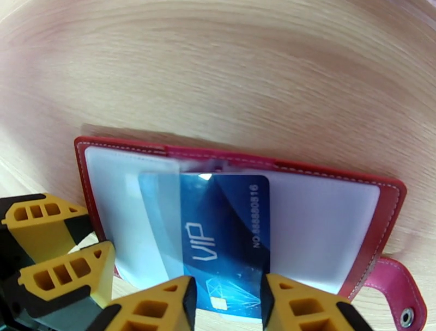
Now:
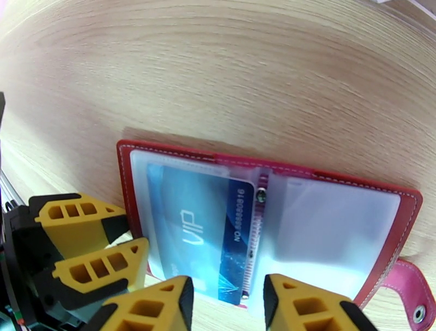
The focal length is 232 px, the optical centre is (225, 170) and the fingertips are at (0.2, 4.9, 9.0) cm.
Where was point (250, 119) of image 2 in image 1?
[203, 107]
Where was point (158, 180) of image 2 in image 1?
[113, 177]
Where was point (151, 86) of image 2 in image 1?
[105, 79]
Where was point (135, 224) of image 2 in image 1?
[97, 224]
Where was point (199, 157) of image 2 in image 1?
[150, 150]
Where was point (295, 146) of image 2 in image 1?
[252, 134]
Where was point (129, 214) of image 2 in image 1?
[92, 214]
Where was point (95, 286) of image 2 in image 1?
[58, 293]
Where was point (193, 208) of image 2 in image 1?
[148, 205]
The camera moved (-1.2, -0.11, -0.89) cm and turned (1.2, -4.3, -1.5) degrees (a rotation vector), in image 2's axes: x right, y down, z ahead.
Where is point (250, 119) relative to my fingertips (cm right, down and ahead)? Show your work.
Same point in image 1: (203, 107)
Lens distortion: small
Without the rotation = (203, 107) rotated by (-1.2, 4.3, 1.5) degrees = (222, 112)
Disparity in x = 222 - 250 = -28 px
Pixels from centre = 222 - 225 = -3 px
Depth = (focal length * move right - pixels from centre * move ahead) / disparity = (232 * (-1.2) - (-3) * (-0.89)) / (-28) = (-278.4 - 2.67) / (-28) = -281.07 / (-28) = 10.0 cm
Right of the camera = (x - centre x) * depth / focal length = (250 - 225) * 10.0 / 232 = 1.1 cm
Down from the camera = (y - centre y) * depth / focal length = (119 - 170) * 10.0 / 232 = -2.2 cm
Offset = (right, down, depth) - fingertips = (1.1, -2.2, 10.0) - (0.2, 4.9, 9.0) = (0.9, -7.1, 1.0) cm
Between the fingers? no
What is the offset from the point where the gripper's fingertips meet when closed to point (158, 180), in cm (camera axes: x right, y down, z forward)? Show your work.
Same point in image 1: (113, 177)
Lens distortion: too large to triangulate
Estimated depth ≈ 11.1 cm
Right of the camera = (x - centre x) * depth / focal length = (158 - 225) * 11.1 / 232 = -3.2 cm
Down from the camera = (y - centre y) * depth / focal length = (180 - 170) * 11.1 / 232 = 0.5 cm
Offset = (right, down, depth) - fingertips = (-3.2, 0.5, 11.1) - (0.2, 4.9, 9.0) = (-3.4, -4.4, 2.1) cm
Between the fingers? no
